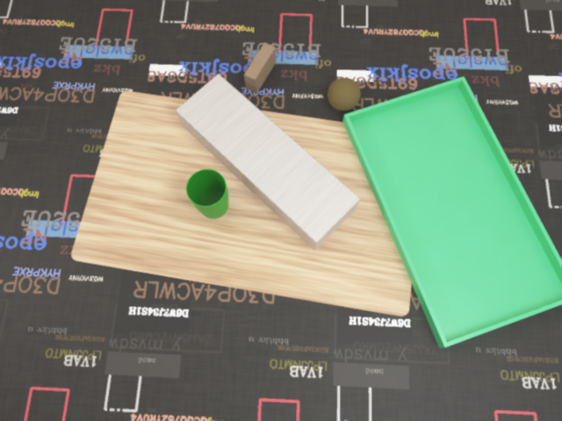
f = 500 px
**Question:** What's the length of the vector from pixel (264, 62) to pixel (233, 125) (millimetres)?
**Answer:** about 103 mm

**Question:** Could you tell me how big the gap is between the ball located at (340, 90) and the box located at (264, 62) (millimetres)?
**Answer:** about 89 mm

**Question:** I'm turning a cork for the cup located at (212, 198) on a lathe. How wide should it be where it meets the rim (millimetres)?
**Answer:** about 45 mm

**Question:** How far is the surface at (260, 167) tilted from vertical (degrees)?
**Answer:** about 90°

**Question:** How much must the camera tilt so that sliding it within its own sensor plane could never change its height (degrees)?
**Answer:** about 18°

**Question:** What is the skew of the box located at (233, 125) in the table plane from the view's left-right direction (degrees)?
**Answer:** about 45°

